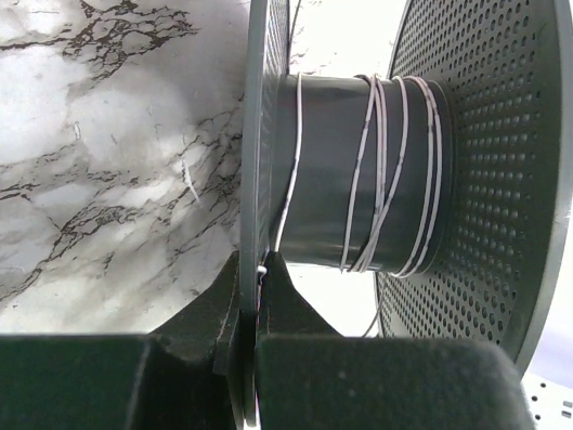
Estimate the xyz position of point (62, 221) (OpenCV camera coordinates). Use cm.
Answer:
(-8.6, 0.2, 16.0)

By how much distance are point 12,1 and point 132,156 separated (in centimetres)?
7.0

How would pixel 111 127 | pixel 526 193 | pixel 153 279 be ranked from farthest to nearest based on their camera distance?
pixel 153 279 > pixel 111 127 > pixel 526 193

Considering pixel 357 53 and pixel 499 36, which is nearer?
pixel 499 36

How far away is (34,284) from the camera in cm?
15.5

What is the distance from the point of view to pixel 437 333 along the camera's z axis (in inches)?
5.78

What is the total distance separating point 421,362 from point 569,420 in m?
0.528

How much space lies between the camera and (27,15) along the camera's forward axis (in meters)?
0.136

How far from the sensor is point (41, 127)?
147mm

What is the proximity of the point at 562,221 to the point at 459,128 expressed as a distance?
56 millimetres

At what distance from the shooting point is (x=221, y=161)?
0.763ft

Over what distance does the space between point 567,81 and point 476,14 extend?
47 mm

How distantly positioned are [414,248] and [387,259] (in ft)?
0.037

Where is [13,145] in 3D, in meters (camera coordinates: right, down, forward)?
(-0.092, -0.023, 0.140)

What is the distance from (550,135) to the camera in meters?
0.093

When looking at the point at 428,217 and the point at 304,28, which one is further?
the point at 304,28

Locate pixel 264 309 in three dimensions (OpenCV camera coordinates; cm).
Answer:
(-0.5, 2.1, 9.3)

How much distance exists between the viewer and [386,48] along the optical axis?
40.5 centimetres

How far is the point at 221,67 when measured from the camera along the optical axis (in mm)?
219

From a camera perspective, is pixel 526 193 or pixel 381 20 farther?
pixel 381 20

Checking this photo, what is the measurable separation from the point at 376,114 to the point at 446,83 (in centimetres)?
2.6

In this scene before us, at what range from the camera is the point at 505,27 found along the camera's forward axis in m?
0.111

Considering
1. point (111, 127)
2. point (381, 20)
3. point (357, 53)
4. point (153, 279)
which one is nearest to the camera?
point (111, 127)
